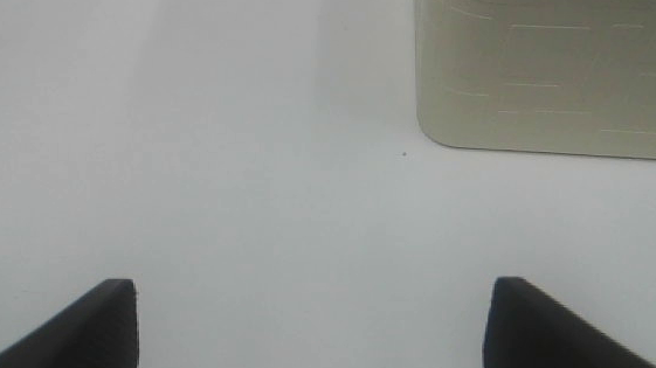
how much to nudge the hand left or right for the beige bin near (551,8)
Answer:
right: 14.5 centimetres
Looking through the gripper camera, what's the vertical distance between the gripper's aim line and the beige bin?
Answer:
up: 3.7 centimetres
